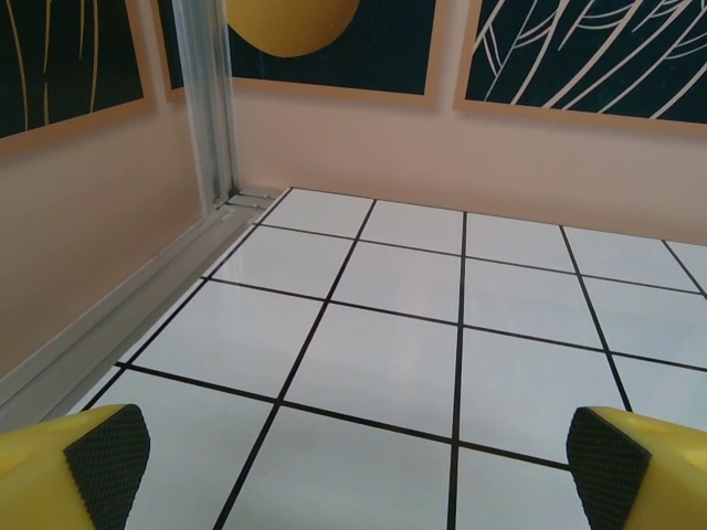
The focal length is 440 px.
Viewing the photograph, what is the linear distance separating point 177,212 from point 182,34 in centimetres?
17.9

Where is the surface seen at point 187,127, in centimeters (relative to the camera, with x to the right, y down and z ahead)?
(-17.8, -15.2, 47.0)

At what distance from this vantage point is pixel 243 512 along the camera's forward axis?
0.20 metres

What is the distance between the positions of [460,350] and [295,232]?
0.20 meters

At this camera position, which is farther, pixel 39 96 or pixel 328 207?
pixel 328 207

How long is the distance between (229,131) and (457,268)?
0.31 metres

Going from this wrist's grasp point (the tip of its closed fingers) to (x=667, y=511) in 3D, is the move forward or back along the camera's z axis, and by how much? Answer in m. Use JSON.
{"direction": "back", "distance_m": 0.028}

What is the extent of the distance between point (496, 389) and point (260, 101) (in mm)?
396

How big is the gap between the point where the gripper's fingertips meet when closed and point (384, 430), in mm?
155

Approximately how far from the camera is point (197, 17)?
432mm

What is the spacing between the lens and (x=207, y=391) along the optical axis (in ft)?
0.83

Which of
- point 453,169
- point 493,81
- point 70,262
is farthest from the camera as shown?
point 453,169

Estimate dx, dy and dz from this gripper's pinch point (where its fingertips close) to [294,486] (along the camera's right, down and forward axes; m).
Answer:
(-0.029, 0.071, 0.115)

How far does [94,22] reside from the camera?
34.0cm

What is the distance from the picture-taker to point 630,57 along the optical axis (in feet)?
1.28

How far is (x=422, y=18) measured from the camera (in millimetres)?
414

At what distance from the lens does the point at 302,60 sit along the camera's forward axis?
0.46 m

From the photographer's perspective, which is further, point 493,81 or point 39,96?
point 493,81

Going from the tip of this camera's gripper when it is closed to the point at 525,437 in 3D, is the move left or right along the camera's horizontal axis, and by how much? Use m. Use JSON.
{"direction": "right", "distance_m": 0.093}

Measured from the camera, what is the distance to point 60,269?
33.5 cm

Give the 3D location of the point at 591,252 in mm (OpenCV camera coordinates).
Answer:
(230, -15, 416)

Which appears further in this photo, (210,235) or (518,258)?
(210,235)

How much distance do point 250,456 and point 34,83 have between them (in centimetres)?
29.1

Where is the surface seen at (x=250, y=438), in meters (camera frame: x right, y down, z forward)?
(-0.053, 0.090, 0.229)

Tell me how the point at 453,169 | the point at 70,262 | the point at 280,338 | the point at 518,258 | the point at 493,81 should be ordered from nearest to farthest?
the point at 280,338 → the point at 70,262 → the point at 518,258 → the point at 493,81 → the point at 453,169

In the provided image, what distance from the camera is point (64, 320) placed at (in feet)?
1.12

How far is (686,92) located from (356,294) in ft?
1.16
